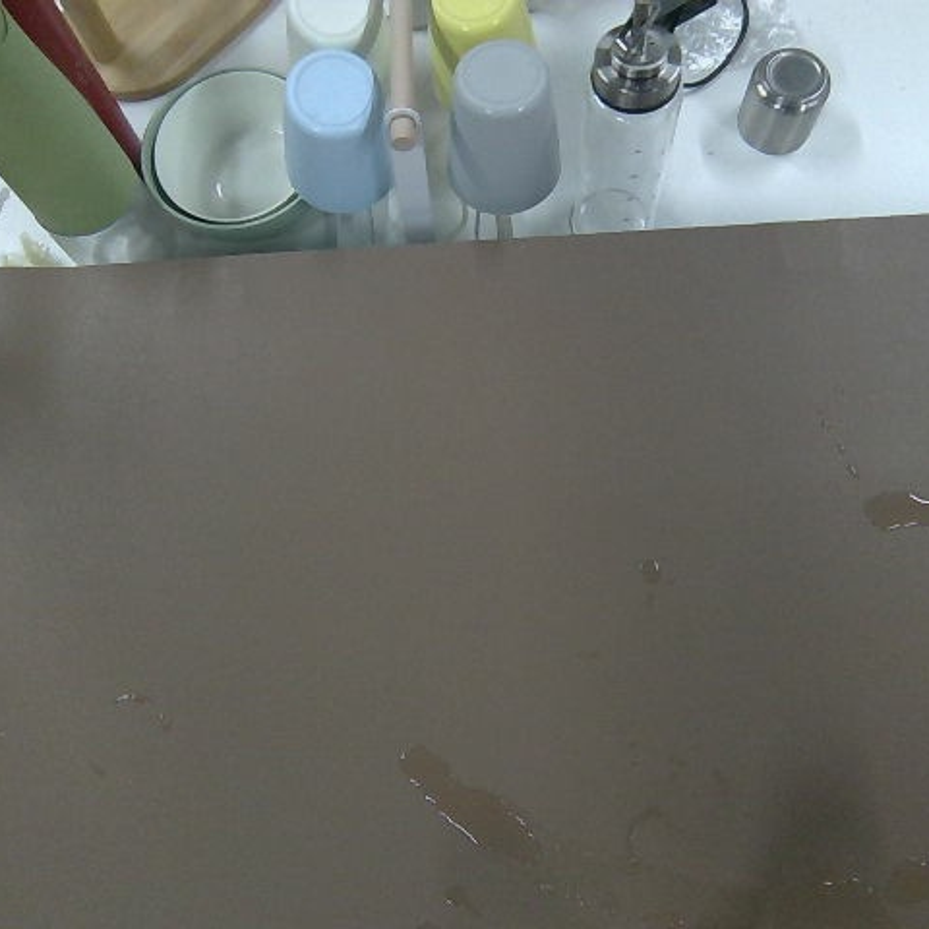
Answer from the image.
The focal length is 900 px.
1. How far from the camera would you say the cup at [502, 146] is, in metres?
0.531
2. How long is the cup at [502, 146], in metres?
0.101
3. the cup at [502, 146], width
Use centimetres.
6.3
